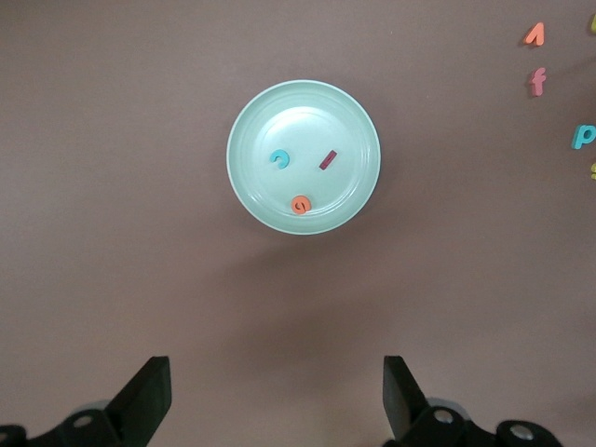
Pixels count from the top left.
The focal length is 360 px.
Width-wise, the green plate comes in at 197 mm.
